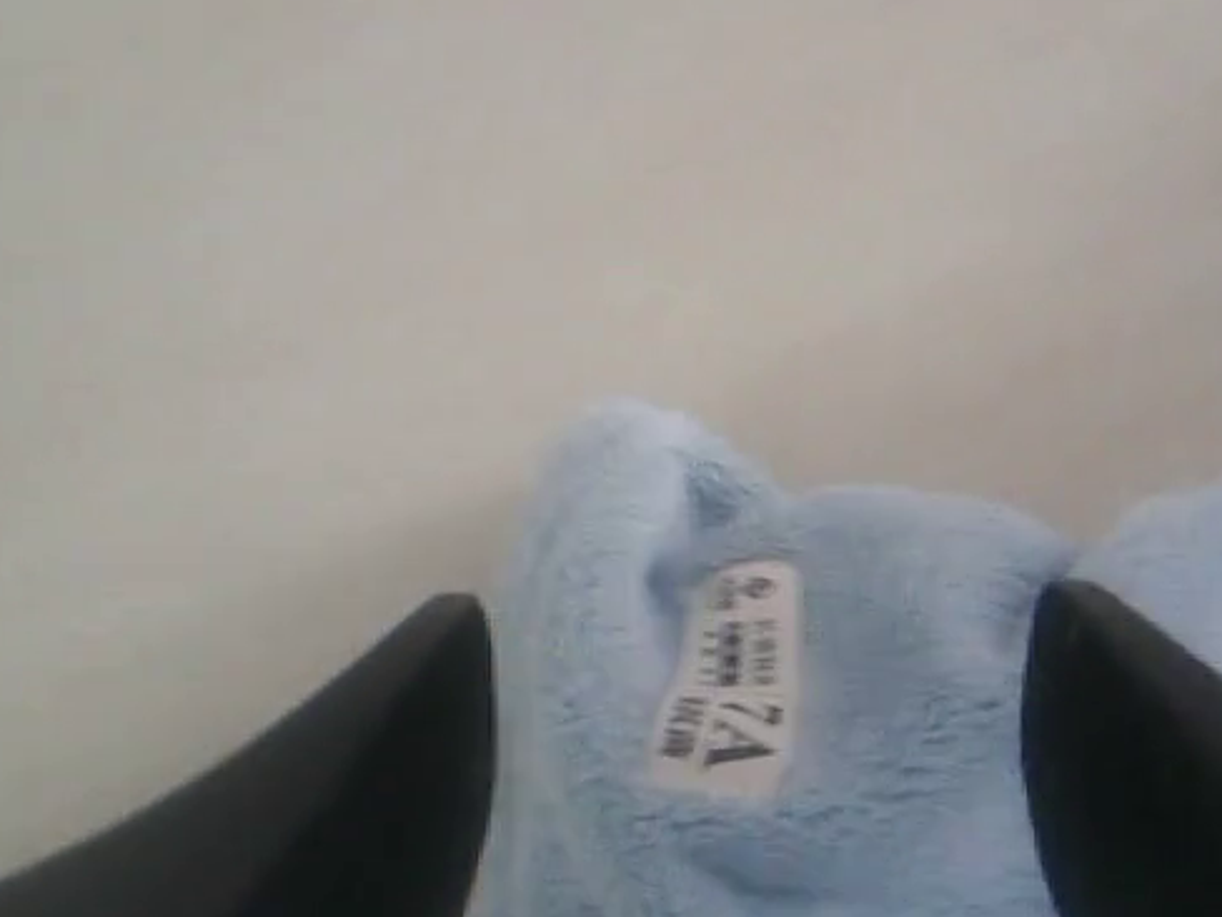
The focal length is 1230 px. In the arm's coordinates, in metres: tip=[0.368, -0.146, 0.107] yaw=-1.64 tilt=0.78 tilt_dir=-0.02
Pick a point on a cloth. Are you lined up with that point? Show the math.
Cloth: pixel (890, 865)
Where the gripper would land if it went straight down: (792, 807)
Error right in the image ~ 0.015 m
Error up in the image ~ -0.008 m
Image right, in the arm's axes = (cos(yaw), sin(yaw)) = (cos(-1.64), sin(-1.64)) = (-0.069, -0.998)
Image up, in the arm's axes = (-sin(yaw), cos(yaw)) = (0.998, -0.069)
Move = error right * image right + error up * image up = 0.015 * (-0.069, -0.998) + (-0.008) * (0.998, -0.069) = (-0.009, -0.014) m
Goal = tip + move = (0.368, -0.146) + (-0.009, -0.014) = (0.359, -0.160) m
Length of the move = sqrt((-0.009)**2 + (-0.014)**2) = 0.017 m
Lined up (within 0.02 m)? 0.017 < 0.02, so yes
